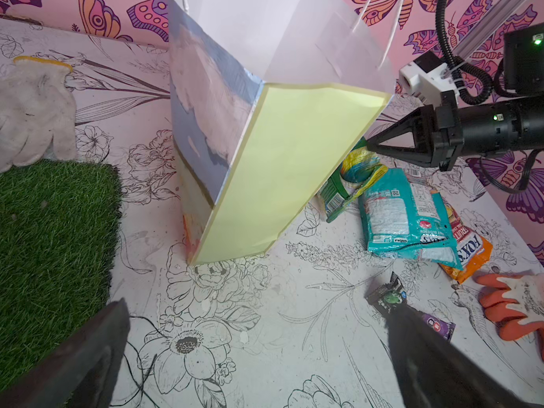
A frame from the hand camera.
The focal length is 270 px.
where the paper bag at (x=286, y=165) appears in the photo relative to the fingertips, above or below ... above
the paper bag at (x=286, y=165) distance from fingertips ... 15 centimeters
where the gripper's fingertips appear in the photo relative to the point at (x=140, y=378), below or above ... above
